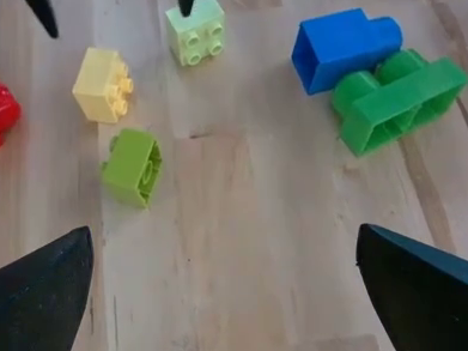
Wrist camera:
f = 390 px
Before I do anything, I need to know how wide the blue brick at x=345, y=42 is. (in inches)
Roughly 1.4 in.

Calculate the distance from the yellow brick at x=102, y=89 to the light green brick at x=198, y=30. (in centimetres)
About 6.8 cm, straight-line.

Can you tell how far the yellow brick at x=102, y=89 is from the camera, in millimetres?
I'd say 217 mm.

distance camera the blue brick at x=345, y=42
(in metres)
Looks like 0.221 m.

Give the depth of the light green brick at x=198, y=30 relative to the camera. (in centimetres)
Roughly 23.3 cm.

